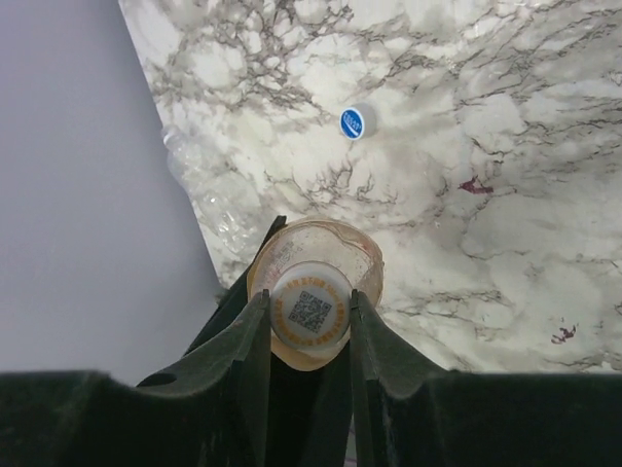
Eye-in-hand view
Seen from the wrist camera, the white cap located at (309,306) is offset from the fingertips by 0.2 centimetres left.
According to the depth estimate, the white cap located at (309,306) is 13.9 centimetres from the camera.
